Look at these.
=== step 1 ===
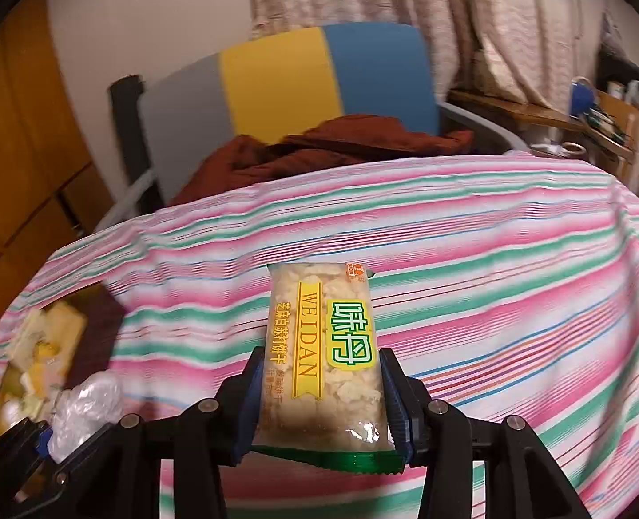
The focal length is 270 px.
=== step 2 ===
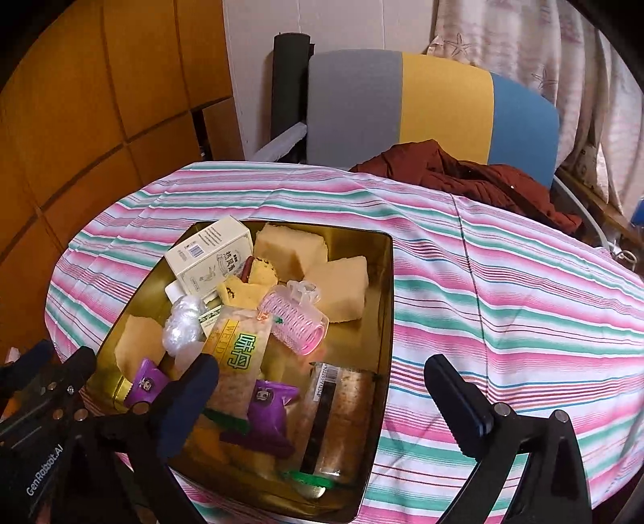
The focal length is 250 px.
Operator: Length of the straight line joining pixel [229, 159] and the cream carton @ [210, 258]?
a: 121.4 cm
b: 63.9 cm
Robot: a
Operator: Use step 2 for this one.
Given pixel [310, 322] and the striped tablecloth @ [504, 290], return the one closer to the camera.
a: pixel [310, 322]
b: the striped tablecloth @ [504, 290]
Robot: a
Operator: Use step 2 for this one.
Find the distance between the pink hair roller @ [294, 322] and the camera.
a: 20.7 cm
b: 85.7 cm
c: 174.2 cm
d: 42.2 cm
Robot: a
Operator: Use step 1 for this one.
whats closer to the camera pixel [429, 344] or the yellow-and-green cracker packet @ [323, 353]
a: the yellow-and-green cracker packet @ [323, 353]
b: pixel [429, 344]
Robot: a
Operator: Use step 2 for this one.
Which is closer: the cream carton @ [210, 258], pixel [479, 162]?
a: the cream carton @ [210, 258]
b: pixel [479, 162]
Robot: a
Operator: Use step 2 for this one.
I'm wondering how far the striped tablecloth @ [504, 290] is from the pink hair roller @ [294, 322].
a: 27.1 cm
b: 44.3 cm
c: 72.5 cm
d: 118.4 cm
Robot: a
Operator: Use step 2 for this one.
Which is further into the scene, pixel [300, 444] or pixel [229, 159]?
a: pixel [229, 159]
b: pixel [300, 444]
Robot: a
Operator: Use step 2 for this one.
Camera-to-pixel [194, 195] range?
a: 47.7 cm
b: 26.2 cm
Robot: a
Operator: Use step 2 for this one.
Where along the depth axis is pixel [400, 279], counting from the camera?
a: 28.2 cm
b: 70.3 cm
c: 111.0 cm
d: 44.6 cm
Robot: a
